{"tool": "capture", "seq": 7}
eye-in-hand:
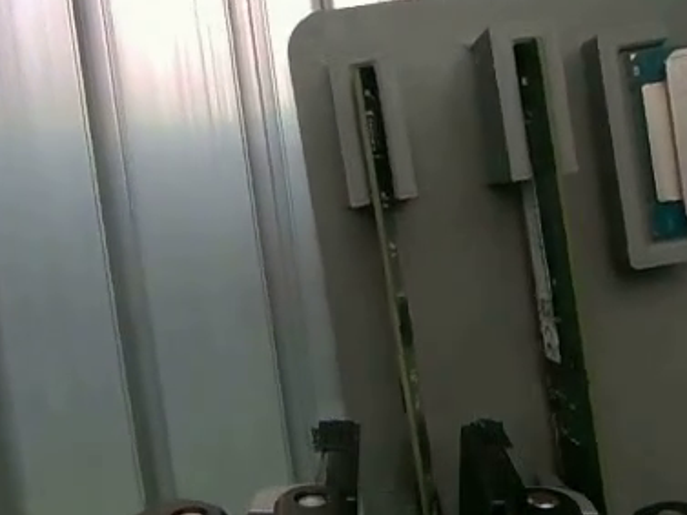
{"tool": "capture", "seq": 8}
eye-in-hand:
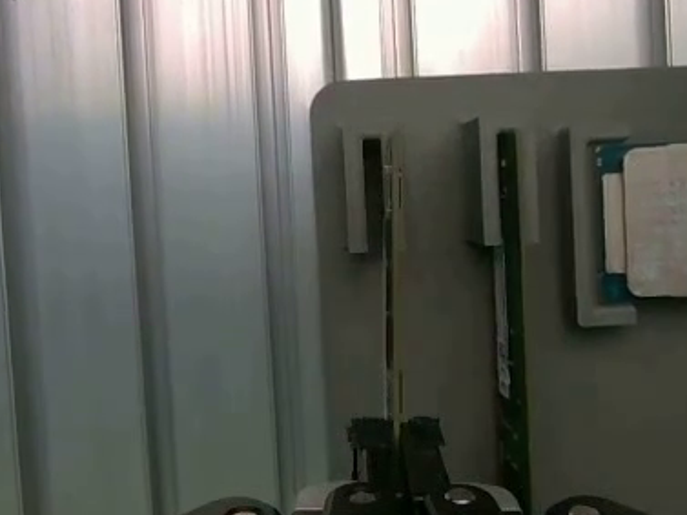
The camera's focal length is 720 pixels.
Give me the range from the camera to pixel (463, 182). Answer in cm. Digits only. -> 21.0
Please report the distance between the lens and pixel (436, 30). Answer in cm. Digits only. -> 21.6
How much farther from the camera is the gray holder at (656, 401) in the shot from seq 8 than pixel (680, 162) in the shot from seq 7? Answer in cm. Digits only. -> 5.0
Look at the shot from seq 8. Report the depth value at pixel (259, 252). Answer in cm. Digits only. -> 22.1
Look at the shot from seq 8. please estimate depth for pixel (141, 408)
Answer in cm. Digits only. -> 22.4
